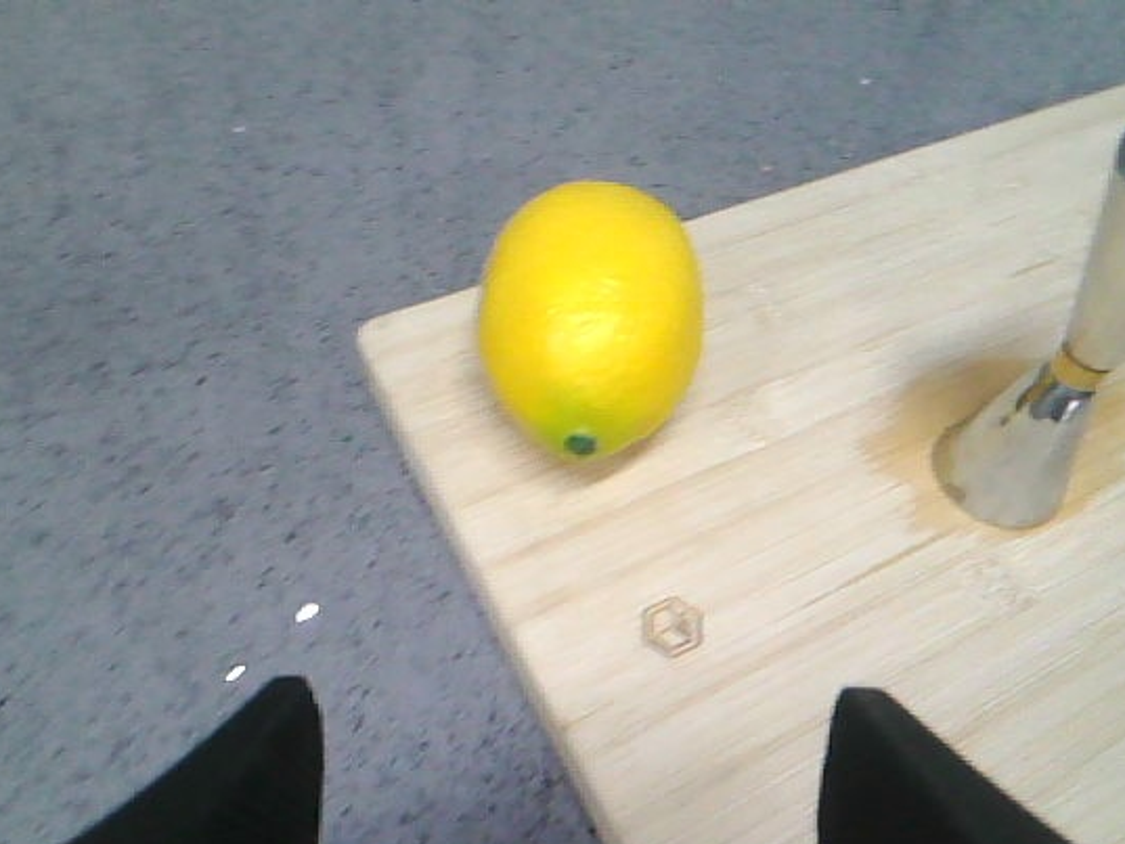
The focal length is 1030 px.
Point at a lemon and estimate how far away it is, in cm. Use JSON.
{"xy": [591, 281], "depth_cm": 26.7}
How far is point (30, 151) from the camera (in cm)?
38.6
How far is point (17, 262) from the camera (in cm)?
35.4
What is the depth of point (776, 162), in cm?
43.1
